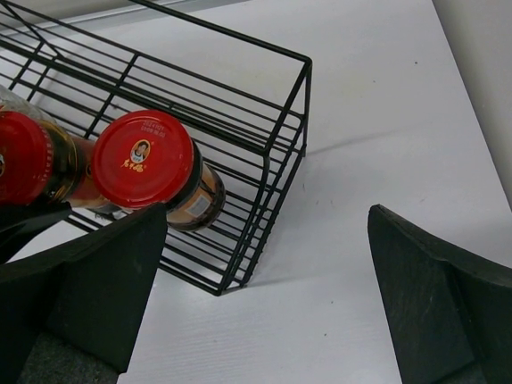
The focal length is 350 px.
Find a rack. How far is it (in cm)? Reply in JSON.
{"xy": [86, 78], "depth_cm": 28.7}
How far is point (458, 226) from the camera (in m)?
0.466
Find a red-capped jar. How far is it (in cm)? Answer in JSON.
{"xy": [40, 164], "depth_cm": 21.7}
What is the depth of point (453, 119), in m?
0.507
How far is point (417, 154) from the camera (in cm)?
49.6
